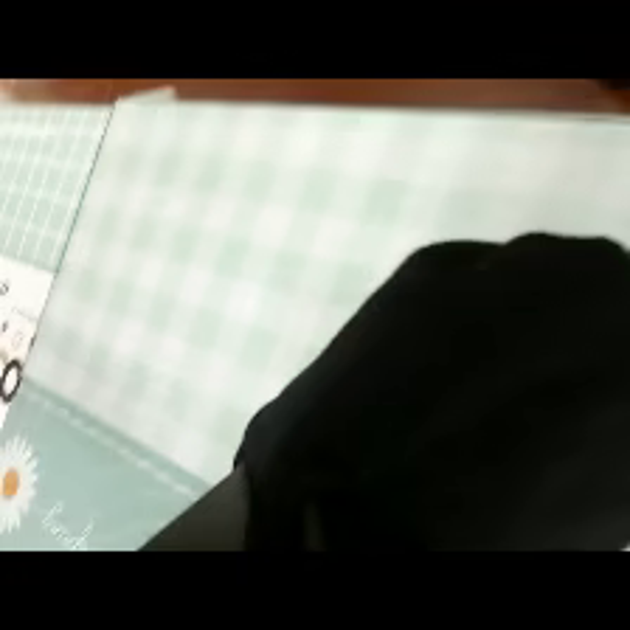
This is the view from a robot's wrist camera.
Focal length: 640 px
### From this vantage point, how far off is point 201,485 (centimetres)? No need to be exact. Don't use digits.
Sixty-seven centimetres

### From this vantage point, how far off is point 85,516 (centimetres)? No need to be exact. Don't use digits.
Seventy-eight centimetres

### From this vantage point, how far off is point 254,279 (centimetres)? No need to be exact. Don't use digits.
Sixty-six centimetres

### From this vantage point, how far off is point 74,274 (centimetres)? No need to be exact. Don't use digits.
Eighty-eight centimetres

